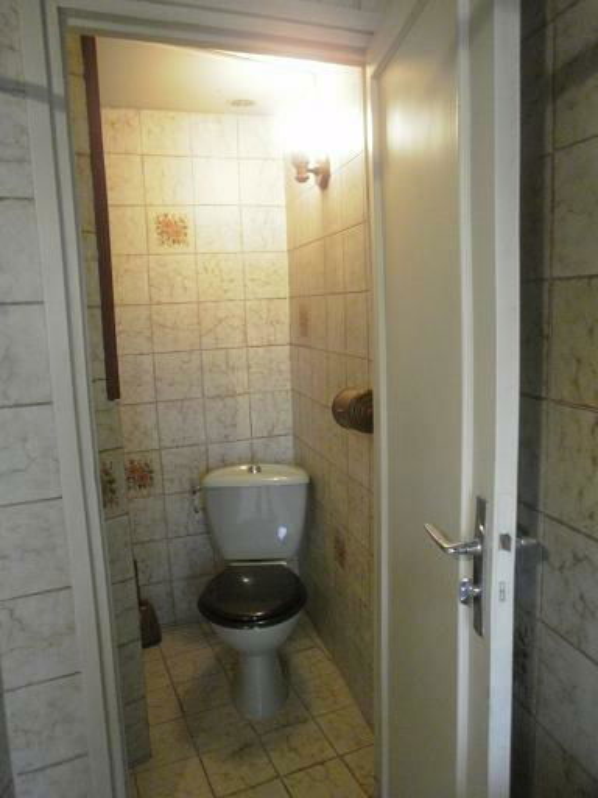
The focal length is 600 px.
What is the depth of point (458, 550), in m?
0.958
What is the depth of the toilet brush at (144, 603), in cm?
251.0
